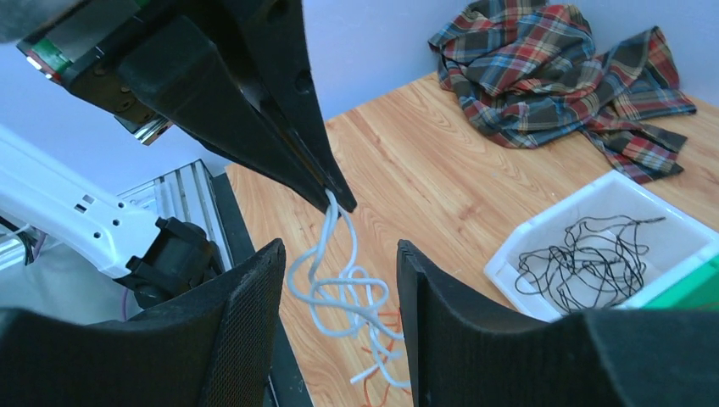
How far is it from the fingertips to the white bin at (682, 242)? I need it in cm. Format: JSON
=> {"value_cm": 39}
